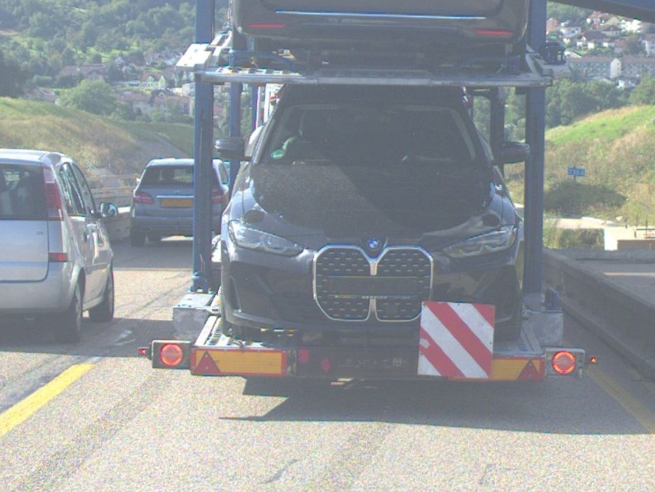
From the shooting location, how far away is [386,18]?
1428 cm

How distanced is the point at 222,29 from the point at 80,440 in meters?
4.88

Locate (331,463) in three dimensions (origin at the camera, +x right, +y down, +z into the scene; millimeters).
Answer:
(21, 1087, 12228)

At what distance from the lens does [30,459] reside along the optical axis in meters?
12.4

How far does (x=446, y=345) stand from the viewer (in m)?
13.8

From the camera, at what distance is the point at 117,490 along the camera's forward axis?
1117 centimetres

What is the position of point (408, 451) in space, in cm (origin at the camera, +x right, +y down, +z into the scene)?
(43, 108, 1290)

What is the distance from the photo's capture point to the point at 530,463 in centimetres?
1230

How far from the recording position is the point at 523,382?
13.9 m

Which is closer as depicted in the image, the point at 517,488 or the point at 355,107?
the point at 517,488

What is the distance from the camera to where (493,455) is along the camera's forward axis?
41.7 ft

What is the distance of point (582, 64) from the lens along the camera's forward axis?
49.2 ft

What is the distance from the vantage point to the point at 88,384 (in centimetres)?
1637

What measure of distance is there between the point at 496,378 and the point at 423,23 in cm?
216

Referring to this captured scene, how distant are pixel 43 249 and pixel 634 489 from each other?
331 inches

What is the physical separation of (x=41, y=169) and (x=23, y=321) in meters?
1.24

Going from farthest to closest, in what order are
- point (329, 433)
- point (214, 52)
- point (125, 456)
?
point (214, 52) → point (329, 433) → point (125, 456)

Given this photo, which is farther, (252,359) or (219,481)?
(252,359)

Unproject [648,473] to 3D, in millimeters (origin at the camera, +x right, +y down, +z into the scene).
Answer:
(1579, 1105, 11931)

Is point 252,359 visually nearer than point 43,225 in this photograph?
Yes

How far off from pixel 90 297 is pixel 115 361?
1.14m

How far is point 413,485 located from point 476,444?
1901 millimetres

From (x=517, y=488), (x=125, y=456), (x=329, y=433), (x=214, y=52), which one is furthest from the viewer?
(x=214, y=52)
